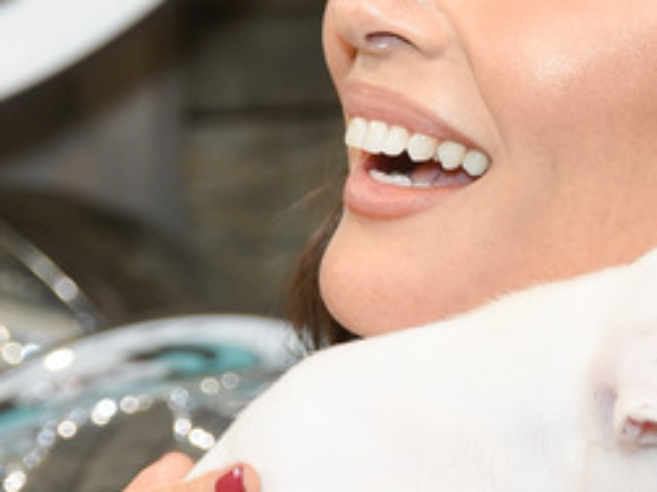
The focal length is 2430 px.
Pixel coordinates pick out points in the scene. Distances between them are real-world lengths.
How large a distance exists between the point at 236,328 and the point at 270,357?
50 mm

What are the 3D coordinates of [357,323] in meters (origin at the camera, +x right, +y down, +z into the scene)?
(0.01, 0.04, 1.13)

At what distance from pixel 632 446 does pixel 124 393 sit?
2.11 feet

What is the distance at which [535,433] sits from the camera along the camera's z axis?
0.98m

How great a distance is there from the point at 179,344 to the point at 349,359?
632 millimetres

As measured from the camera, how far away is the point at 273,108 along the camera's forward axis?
8.71 feet

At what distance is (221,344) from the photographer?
1.64m

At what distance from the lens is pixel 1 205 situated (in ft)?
7.31

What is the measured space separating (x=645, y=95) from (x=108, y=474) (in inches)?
21.0

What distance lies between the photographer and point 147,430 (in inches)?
59.1

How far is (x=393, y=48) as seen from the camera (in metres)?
1.11

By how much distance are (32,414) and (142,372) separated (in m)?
0.07

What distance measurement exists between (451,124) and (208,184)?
1580mm

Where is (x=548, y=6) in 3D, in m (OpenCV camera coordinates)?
(0.10, -0.11, 1.08)

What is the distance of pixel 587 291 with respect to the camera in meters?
1.01

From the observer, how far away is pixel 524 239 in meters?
1.10

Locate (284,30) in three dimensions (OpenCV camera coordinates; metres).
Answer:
(-0.05, -0.23, 2.63)

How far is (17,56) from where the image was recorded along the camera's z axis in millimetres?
1789
